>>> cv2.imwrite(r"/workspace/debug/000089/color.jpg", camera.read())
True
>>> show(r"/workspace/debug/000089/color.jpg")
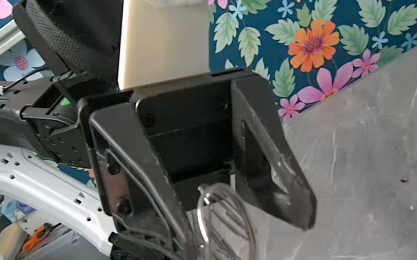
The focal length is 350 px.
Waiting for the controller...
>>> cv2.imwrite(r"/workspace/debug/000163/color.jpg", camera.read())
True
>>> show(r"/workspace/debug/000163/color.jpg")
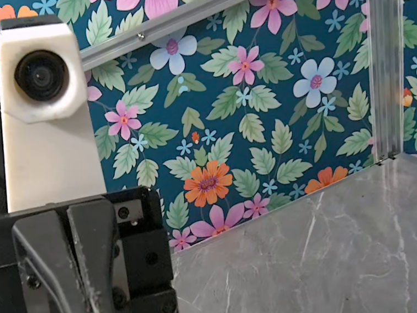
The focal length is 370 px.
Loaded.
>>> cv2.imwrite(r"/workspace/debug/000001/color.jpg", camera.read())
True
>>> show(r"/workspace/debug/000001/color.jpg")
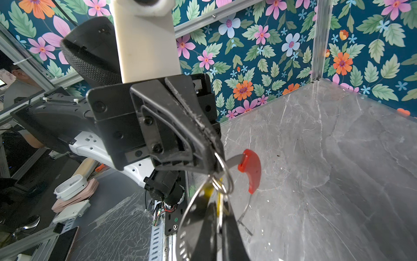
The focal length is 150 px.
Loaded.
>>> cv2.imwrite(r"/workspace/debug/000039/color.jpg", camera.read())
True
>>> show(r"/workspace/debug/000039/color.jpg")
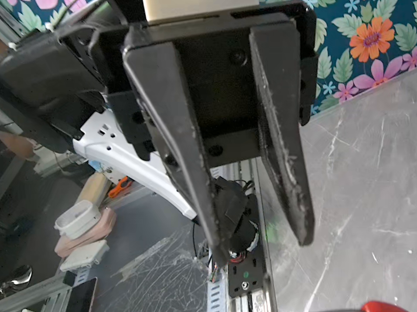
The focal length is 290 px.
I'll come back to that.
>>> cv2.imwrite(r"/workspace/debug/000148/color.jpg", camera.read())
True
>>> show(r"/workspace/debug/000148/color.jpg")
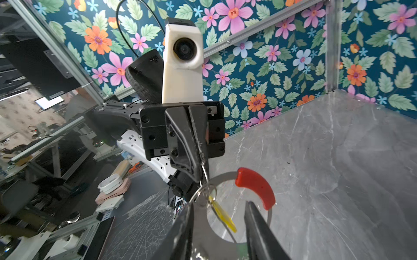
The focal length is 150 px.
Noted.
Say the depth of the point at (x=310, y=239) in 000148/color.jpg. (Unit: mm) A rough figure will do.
343 mm

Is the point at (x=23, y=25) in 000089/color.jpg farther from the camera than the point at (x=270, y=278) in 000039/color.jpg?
no

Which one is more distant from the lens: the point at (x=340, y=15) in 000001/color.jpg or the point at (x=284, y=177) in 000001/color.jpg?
the point at (x=340, y=15) in 000001/color.jpg

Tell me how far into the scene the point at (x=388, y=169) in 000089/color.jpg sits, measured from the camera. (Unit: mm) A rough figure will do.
506 mm

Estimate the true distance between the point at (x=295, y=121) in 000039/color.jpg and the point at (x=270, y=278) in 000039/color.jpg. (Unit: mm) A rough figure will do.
443 mm

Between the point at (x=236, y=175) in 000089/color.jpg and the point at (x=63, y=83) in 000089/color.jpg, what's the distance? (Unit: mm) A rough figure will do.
144 mm

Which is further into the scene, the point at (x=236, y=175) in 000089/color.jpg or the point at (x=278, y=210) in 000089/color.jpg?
the point at (x=236, y=175) in 000089/color.jpg

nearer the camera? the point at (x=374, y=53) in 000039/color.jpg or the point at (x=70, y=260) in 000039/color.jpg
the point at (x=374, y=53) in 000039/color.jpg

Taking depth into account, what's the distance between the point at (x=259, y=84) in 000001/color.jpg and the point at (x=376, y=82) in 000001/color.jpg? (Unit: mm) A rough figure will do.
412 mm

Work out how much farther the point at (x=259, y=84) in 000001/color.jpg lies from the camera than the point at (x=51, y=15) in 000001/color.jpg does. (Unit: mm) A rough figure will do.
298 mm

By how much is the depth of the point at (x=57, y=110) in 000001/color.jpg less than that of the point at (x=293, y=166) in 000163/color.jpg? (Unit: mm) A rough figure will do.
623 mm

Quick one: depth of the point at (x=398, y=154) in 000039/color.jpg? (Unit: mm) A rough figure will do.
485 mm

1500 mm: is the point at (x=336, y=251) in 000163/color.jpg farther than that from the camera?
no

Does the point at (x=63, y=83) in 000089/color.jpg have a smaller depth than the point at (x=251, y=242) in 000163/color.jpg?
yes

